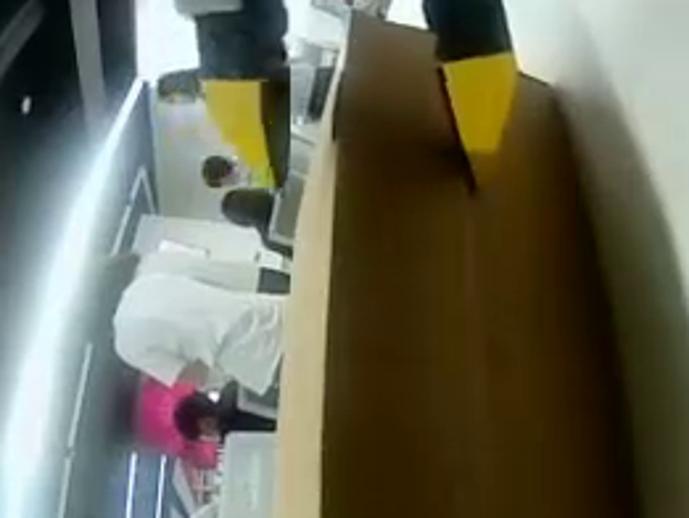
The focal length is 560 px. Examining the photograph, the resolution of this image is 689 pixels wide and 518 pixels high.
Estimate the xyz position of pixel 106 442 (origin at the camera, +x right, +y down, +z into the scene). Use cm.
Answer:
(-261.3, 185.1, 541.1)

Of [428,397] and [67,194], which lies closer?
[428,397]

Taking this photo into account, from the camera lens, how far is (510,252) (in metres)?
0.170

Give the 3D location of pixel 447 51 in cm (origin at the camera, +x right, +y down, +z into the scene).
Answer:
(2.9, -6.3, 15.6)

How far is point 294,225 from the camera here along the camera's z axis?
10.194 ft

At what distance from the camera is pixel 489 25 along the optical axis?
151 mm

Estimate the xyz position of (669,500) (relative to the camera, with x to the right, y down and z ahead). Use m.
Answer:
(0.090, 0.063, 0.124)

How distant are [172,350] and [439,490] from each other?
1931 mm

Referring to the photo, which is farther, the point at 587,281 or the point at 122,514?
the point at 122,514

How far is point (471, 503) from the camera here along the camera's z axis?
0.396 feet

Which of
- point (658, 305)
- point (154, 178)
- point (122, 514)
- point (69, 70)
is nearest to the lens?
point (658, 305)

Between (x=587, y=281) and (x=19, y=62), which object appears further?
(x=19, y=62)

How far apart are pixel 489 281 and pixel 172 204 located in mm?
6807

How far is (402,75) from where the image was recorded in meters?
0.201

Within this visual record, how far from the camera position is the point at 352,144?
0.177m

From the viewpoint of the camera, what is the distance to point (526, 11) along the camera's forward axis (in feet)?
0.944

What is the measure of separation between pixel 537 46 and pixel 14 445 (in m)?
3.920

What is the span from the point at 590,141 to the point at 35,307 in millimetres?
4041

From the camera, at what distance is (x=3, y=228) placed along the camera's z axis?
309.8cm

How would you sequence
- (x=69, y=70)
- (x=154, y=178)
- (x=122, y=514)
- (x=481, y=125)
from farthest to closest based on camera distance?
(x=154, y=178) > (x=122, y=514) > (x=69, y=70) > (x=481, y=125)

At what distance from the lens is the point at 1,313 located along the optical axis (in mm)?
3078

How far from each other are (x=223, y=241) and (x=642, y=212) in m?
5.722

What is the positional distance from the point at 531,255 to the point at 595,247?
1.22 inches
